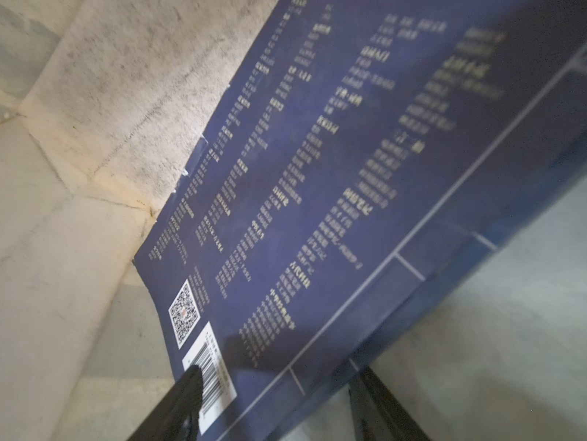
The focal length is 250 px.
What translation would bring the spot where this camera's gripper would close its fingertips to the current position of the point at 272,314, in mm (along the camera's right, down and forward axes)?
(-4, -17, 8)

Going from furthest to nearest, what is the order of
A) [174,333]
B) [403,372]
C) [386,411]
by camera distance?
[174,333] → [403,372] → [386,411]

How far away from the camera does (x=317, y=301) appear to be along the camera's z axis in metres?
0.091

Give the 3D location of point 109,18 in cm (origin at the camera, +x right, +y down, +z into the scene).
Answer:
(-9.4, -9.6, 12.3)

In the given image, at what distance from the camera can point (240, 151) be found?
0.123 meters

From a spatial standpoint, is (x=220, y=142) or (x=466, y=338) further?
(x=220, y=142)

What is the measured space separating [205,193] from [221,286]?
0.049m

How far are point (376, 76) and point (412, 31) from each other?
1.5 centimetres

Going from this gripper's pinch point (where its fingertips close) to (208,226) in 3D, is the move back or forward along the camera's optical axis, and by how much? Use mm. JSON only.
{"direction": "forward", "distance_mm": 34}

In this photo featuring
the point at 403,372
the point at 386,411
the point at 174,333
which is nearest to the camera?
the point at 386,411

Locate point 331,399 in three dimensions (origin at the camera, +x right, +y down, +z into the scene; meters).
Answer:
(0.016, 0.071, 0.103)

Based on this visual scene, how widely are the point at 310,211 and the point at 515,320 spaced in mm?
71

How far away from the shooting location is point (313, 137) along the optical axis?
0.100m

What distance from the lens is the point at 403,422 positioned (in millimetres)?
64

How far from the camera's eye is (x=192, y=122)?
144 mm

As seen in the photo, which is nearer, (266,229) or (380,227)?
(380,227)

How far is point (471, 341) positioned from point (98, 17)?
0.692ft

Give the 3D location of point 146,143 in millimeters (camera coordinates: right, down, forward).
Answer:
(-91, -44, 149)

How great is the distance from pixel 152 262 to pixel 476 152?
0.168m

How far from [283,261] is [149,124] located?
0.381 feet

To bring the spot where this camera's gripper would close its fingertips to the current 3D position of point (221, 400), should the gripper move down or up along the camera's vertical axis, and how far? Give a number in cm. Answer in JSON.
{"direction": "down", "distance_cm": 2.1}

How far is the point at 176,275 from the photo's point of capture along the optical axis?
13.7cm

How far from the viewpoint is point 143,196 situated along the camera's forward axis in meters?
0.164

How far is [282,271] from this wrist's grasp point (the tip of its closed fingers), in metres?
0.035

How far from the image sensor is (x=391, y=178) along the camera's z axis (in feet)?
0.264

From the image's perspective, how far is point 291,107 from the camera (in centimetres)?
10.9

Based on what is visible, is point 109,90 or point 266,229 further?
point 109,90
